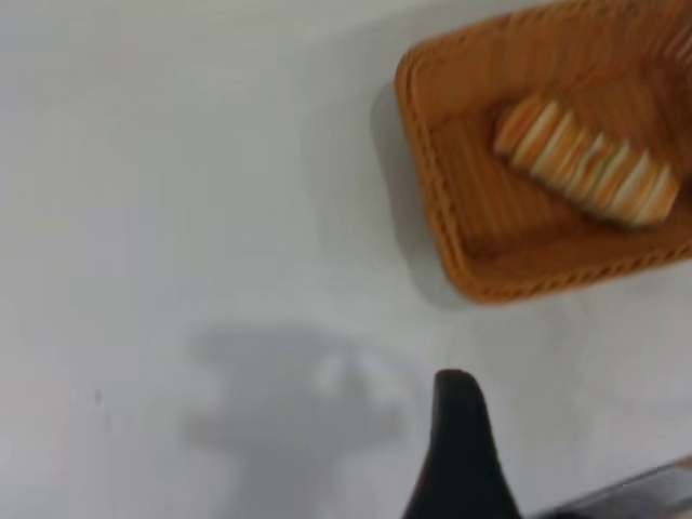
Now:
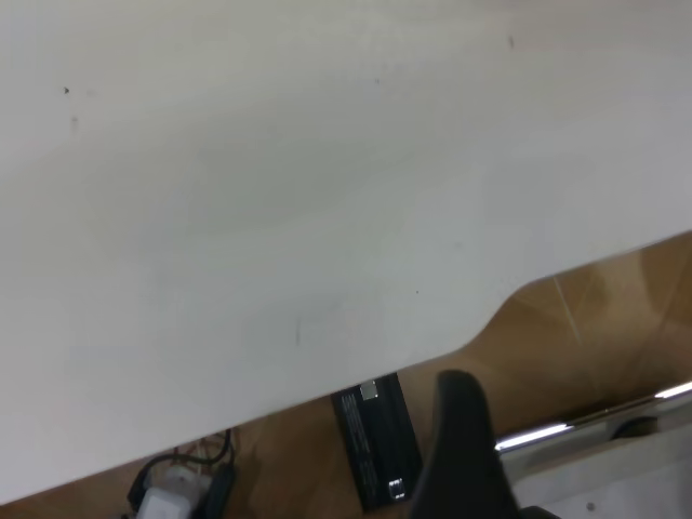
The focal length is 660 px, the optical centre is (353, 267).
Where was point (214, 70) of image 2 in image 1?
[212, 381]
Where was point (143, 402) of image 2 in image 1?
out of view
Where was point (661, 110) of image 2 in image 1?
[557, 405]
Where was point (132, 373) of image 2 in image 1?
out of view
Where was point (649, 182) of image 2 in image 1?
[549, 463]
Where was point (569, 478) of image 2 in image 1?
out of view
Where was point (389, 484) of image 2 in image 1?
out of view
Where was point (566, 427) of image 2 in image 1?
out of view
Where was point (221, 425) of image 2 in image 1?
out of view
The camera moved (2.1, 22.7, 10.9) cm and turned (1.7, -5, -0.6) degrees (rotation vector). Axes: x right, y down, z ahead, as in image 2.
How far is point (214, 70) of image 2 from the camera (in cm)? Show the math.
In image 1: (212, 381)
Lens distortion: small
Corrected for the turn = (212, 381) rotated by (-1.7, 5, 0.6) degrees = (269, 398)
Disparity in y = 398 - 70 = 328 px
Pixels from centre = 398 - 267 = 131 px
Depth = (focal length * move down - pixels from centre * move ahead) / disparity = (660 * 22.7 - 131 * 10.9) / 328 = (14982 - 1427.9) / 328 = 13554.1 / 328 = 41.3 cm
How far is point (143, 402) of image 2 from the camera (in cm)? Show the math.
In image 1: out of view, so can't triangulate
Depth by eye: about 38.9 cm
